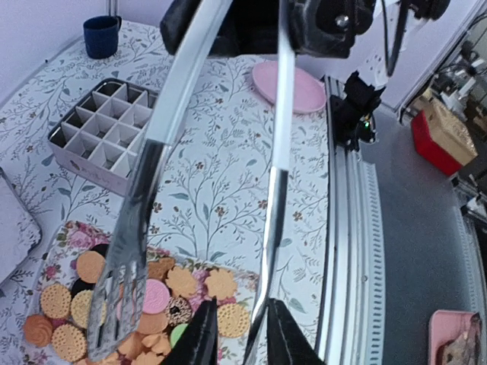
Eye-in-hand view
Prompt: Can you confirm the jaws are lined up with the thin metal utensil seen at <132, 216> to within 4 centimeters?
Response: No

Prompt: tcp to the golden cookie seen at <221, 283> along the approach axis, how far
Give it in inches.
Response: That'd be 6.5 inches.

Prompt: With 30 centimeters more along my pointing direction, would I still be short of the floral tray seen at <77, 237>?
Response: No

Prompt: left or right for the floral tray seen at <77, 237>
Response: Left, judging by the image.

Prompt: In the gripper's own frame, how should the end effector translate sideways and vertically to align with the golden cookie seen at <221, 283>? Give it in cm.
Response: Move the gripper 2.8 centimeters to the left and 17.1 centimeters down.

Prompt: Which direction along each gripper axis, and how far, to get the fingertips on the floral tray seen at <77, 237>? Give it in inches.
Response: Using the gripper's own axes, the move from the fingertips to the floral tray seen at <77, 237> is 9.0 inches to the left, 4.6 inches down and 7.0 inches forward.

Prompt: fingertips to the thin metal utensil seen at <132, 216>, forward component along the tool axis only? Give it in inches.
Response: Around 0.6 inches to go.

